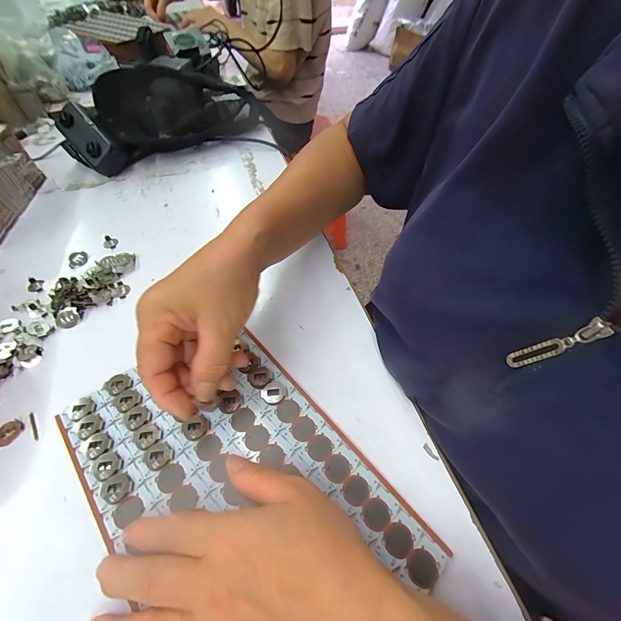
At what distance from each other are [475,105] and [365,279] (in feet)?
3.795

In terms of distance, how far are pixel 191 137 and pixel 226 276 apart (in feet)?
1.267

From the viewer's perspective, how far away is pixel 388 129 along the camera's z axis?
274mm

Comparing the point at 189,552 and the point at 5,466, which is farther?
the point at 5,466

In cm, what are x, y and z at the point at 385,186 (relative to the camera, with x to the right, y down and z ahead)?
(7.3, -12.1, 30.5)

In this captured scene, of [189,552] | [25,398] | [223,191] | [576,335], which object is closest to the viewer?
[576,335]

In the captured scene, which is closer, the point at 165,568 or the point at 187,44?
the point at 165,568

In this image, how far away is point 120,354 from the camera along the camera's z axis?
0.277 m

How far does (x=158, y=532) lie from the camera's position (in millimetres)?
187

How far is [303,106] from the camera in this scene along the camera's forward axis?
3.191 feet

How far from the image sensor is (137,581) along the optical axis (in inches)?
6.68

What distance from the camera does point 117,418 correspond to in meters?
0.246

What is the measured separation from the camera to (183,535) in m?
0.179

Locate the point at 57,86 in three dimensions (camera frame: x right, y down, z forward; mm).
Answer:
(-480, -426, 596)

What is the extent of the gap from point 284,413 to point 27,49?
77.6cm

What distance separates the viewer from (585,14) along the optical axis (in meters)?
0.147

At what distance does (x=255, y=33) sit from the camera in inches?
37.80

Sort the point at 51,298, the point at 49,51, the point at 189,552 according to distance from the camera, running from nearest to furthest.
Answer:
the point at 189,552, the point at 51,298, the point at 49,51

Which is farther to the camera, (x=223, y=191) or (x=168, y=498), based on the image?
(x=223, y=191)

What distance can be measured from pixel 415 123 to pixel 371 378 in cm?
21.2

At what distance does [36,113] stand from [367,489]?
2.611 feet

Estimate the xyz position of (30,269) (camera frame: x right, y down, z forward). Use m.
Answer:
(-0.302, -0.044, 0.339)

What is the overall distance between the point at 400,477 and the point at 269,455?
0.307ft
